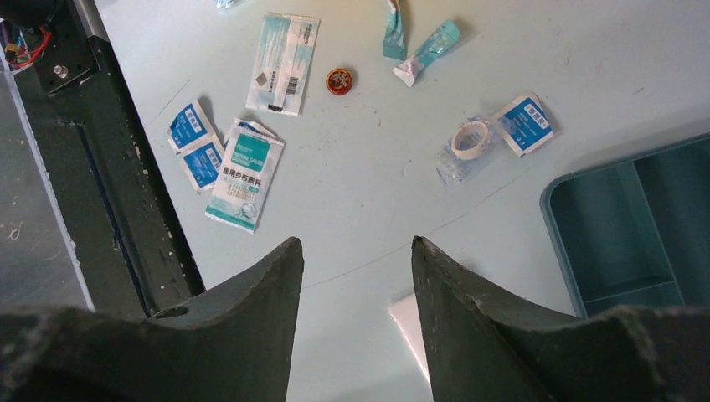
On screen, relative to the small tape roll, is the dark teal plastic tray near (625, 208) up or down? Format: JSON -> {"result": "down"}
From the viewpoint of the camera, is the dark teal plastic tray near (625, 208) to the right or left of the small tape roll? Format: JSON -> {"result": "right"}
